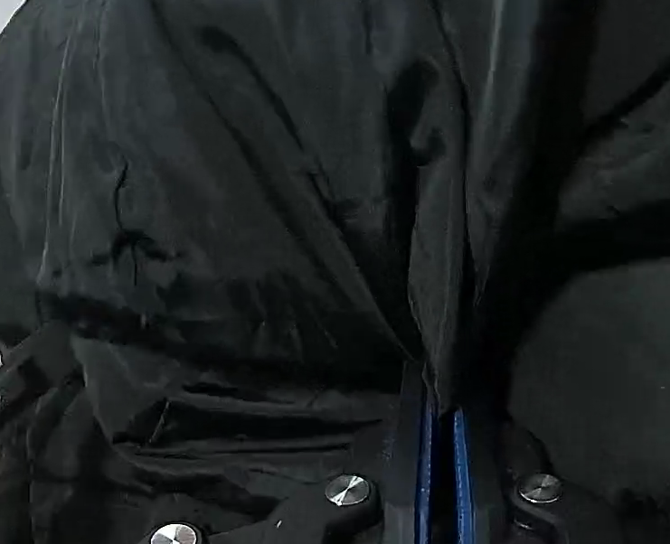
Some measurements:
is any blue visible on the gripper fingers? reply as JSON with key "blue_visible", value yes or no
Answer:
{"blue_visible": "yes"}
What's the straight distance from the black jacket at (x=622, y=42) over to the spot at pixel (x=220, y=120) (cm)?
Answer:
8.8 centimeters.
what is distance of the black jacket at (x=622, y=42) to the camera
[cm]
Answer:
8.9 centimeters.
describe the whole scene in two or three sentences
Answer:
Dark, wrinkled fabric that looks like a garment fills nearly the whole view, with folds running down toward the gripper. The gripper's black fingers with blue inner faces come in from the bottom, with round silver fasteners on the linkage. The lighting is dim, so much of the cloth is in shadow.
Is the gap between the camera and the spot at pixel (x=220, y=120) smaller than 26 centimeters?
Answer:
Yep.
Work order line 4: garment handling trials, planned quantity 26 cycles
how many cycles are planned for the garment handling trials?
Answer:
26 cycles
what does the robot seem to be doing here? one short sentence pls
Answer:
It seems to be gripping or handling a piece of dark fabric.
